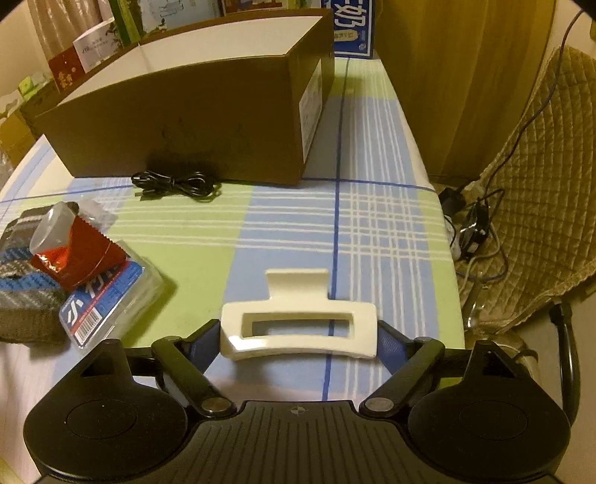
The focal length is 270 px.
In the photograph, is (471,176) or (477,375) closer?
(477,375)

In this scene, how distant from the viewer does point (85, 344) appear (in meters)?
0.141

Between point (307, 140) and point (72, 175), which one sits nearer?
point (307, 140)

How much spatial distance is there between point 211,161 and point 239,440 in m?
0.232

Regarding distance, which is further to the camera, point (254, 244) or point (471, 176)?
point (471, 176)

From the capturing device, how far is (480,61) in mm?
431

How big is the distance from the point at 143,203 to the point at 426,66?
643mm

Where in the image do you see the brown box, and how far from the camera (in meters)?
(179,123), 0.197 meters

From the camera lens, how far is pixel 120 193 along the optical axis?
265 millimetres

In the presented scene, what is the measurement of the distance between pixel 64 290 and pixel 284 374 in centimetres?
17.8

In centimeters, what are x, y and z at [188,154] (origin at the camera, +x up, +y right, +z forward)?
(9.4, -10.0, 22.9)

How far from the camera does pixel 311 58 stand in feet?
0.647

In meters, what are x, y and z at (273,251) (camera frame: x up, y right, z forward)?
(0.004, -0.018, 0.207)

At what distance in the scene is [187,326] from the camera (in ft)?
0.587

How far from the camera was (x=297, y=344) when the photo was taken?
0.129 meters

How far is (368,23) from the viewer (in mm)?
350

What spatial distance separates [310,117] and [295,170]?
56 mm

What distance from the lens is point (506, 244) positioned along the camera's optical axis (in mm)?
551
